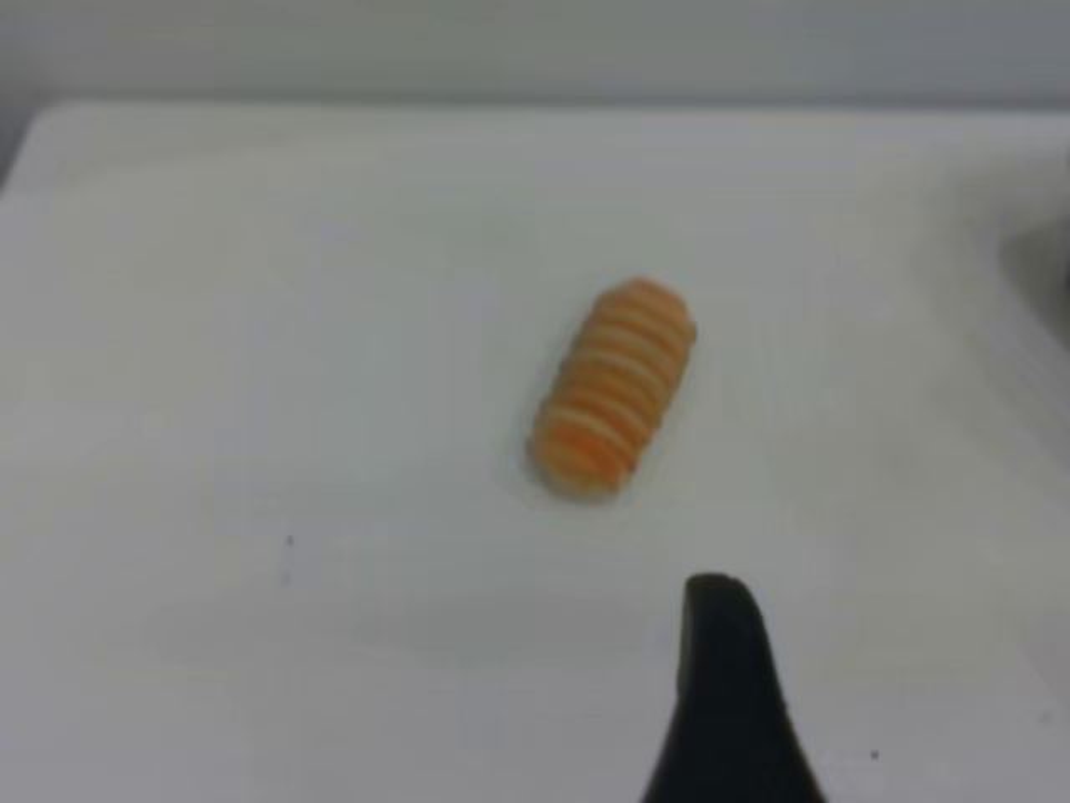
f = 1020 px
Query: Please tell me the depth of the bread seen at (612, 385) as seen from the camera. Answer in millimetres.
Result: Maybe 540 mm.
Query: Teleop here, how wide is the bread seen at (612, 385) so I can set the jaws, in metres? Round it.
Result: 0.06 m, roughly.
